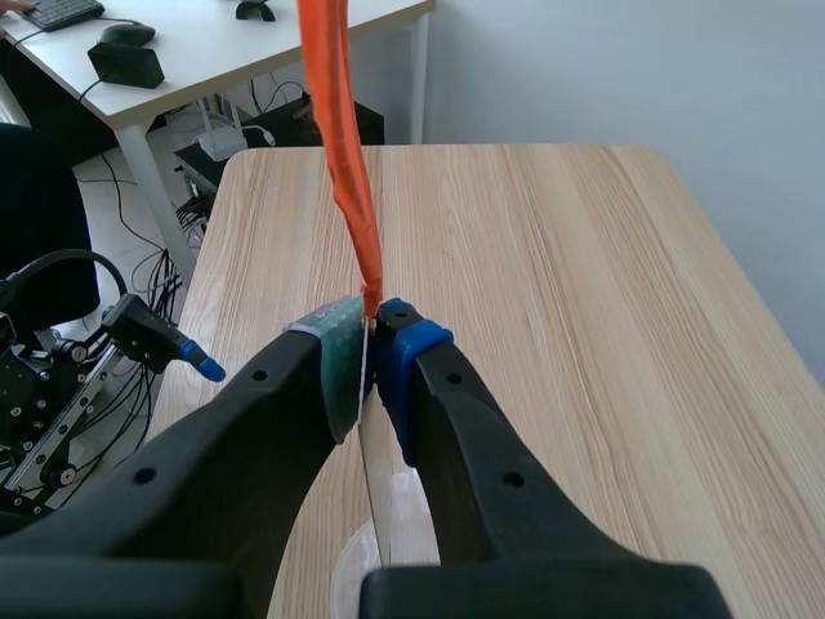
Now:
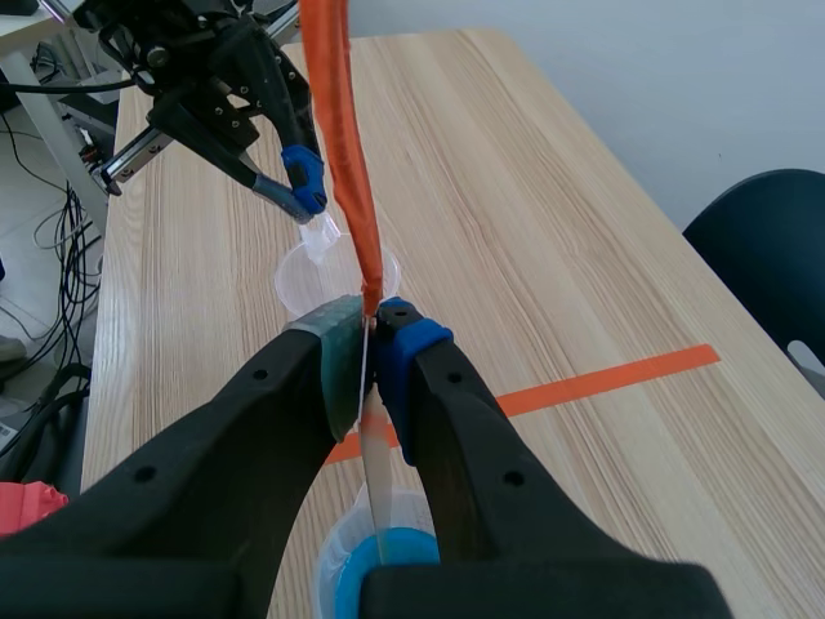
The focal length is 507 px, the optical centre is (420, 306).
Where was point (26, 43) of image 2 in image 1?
[145, 116]
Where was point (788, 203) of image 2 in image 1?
out of view
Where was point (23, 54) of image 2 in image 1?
[140, 127]
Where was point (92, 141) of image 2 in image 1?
[198, 194]
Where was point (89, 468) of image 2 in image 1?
out of view
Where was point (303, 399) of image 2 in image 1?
on the gripper
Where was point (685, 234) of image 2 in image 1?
out of view
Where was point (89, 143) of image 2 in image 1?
[196, 196]
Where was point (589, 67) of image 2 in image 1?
[753, 192]
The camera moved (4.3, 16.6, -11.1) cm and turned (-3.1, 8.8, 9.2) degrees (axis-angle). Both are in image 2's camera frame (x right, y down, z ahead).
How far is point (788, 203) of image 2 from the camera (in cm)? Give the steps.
In image 1: out of view, so can't triangulate
Depth by eye ~ 52.7 cm
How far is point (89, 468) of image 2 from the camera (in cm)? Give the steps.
In image 1: out of view, so can't triangulate
Depth by eye ~ 37.9 cm
